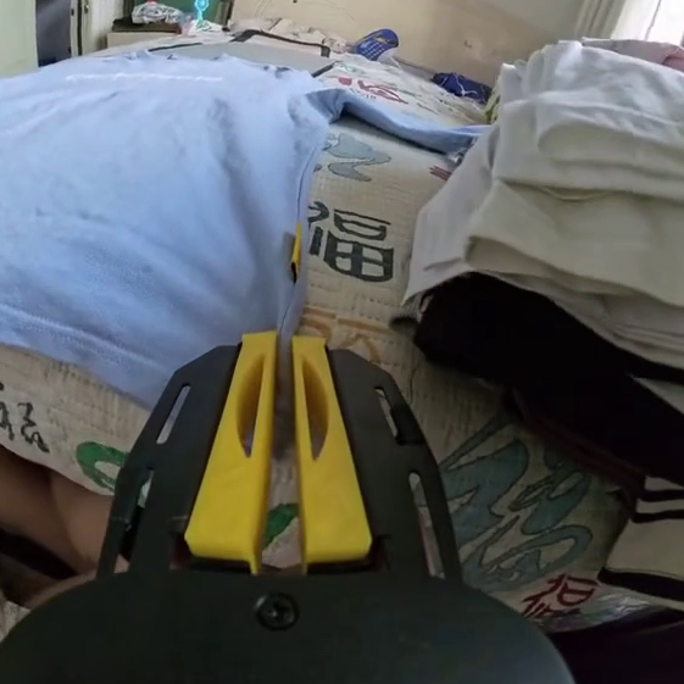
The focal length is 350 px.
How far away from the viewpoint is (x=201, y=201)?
0.25 metres

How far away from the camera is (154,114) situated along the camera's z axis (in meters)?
0.33

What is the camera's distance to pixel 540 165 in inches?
5.21

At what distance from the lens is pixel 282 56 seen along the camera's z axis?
104.4cm

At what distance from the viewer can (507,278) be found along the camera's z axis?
0.15m

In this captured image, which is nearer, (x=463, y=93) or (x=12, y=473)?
(x=12, y=473)

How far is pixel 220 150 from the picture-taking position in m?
0.30

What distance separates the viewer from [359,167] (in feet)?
1.33

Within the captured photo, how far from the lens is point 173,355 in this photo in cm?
18.8

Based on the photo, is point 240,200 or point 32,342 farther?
point 240,200

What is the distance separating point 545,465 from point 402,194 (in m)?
0.32

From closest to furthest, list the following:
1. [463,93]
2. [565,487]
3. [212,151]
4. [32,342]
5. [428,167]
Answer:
1. [32,342]
2. [565,487]
3. [212,151]
4. [428,167]
5. [463,93]

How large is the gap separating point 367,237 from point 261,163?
0.13 meters

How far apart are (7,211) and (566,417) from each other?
421 millimetres

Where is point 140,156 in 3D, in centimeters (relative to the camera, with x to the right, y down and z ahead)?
(-18.2, -17.7, 26.0)

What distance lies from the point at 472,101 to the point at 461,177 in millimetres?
2110

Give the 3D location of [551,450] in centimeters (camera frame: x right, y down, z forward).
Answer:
(15.6, 7.7, 22.5)

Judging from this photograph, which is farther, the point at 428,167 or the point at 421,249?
the point at 428,167

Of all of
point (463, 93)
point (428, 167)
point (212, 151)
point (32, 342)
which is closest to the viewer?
point (32, 342)

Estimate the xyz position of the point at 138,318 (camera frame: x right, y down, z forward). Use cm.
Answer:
(-12.2, -1.5, 18.4)

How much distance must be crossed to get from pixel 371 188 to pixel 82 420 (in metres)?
0.37

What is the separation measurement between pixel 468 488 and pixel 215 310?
200 mm

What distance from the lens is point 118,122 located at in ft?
0.98
